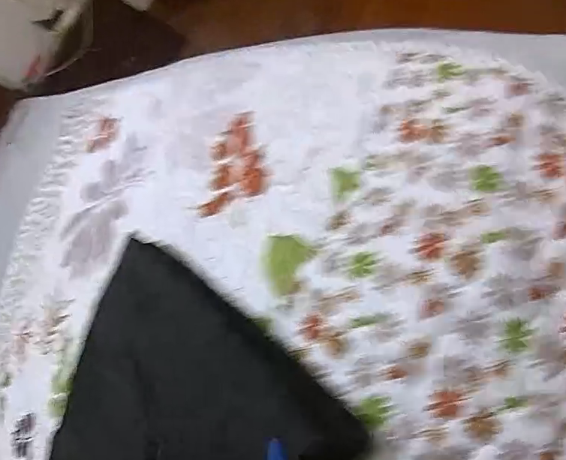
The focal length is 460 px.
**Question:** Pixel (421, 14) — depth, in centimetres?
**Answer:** Maybe 98.6 cm.

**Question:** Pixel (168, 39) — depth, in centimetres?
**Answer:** Maybe 180.6 cm.

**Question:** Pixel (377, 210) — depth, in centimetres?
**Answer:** Maybe 20.2 cm.

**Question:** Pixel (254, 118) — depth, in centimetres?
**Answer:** Maybe 30.4 cm.

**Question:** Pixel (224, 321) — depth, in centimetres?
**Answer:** Maybe 21.1 cm.

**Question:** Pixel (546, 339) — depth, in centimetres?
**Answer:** Maybe 14.8 cm.

